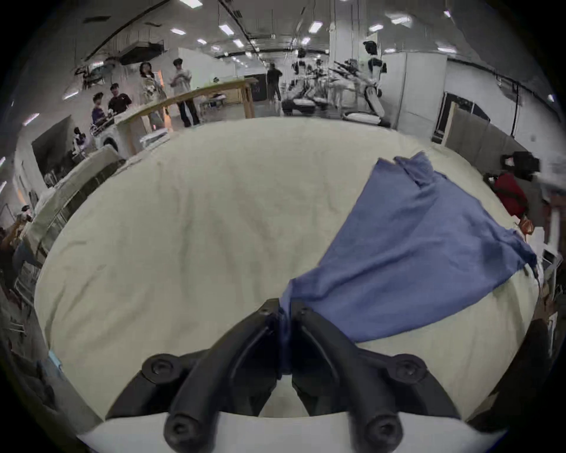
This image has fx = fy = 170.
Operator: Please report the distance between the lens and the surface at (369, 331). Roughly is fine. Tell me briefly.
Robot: From where the picture was taken, the surface at (369, 331) is about 5 inches away.
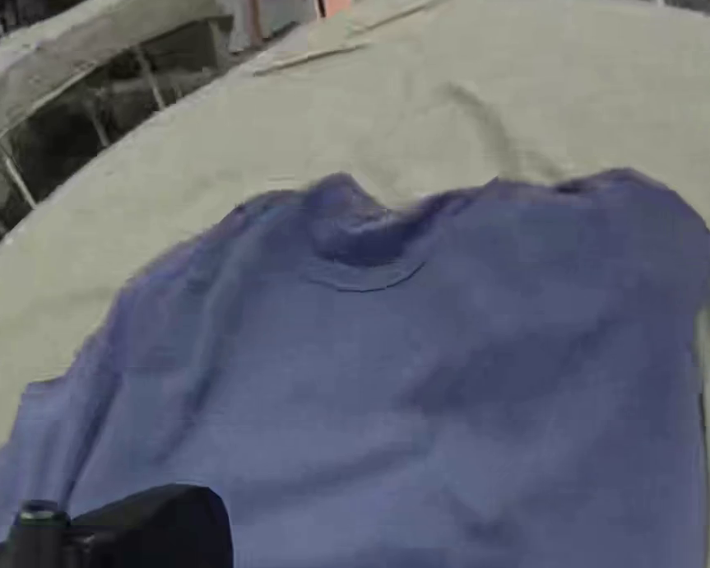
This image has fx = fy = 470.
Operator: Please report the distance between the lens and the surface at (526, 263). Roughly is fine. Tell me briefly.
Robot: From where the picture was taken, the surface at (526, 263) is about 9 inches away.
